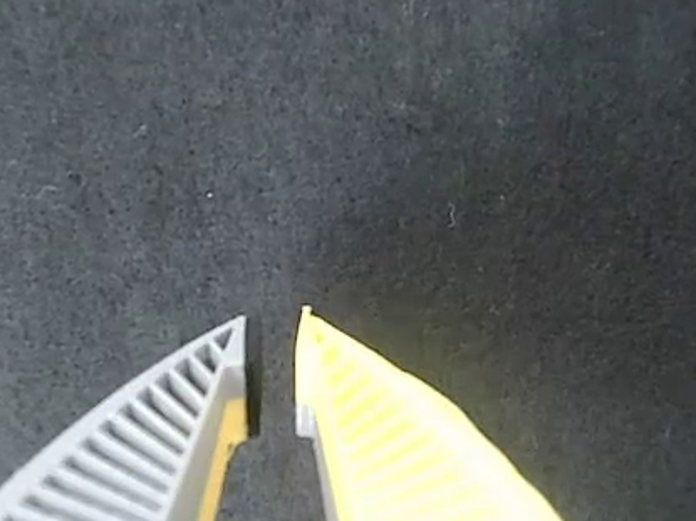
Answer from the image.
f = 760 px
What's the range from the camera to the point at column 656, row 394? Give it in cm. 15.0 centimetres
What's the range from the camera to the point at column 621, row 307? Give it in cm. 14.8 centimetres
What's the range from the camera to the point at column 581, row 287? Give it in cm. 14.8 centimetres
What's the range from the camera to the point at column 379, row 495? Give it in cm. 9.4 centimetres
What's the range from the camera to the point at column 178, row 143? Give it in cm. 14.5 centimetres
